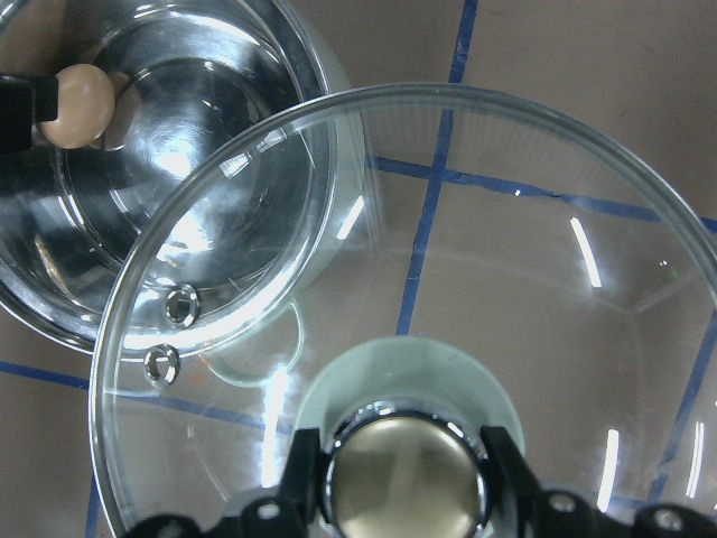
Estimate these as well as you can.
From the lens, the spot at pixel (327, 515) is about 0.13 meters away.
Along the viewing axis, the spot at pixel (671, 140) lies beyond the spot at pixel (280, 43) by 0.10 meters.
From where the picture was taken, the spot at pixel (397, 149) is about 0.36 meters away.
